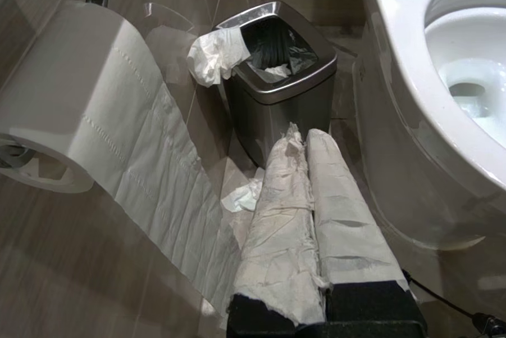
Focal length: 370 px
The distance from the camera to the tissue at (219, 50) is 67 cm.
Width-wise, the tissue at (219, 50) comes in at 11 cm.
